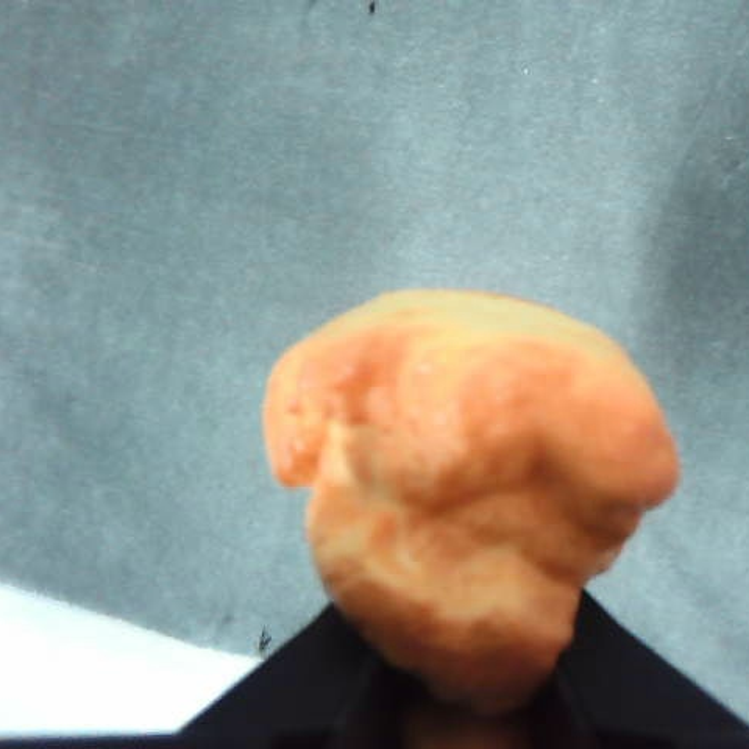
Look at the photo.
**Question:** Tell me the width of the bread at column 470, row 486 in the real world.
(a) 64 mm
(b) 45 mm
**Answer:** (b) 45 mm

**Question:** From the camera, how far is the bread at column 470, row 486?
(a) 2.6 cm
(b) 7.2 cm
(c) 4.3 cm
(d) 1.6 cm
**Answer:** (b) 7.2 cm

